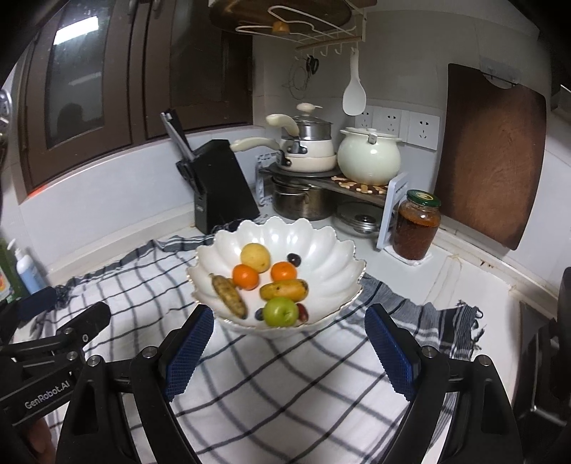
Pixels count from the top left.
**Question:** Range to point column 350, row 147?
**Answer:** 46.6cm

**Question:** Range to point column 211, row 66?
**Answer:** 48.6cm

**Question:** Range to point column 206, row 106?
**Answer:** 54.4cm

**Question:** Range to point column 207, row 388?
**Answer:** 22.7cm

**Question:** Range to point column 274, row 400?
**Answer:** 22.1cm

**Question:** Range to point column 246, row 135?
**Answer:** 62.0cm

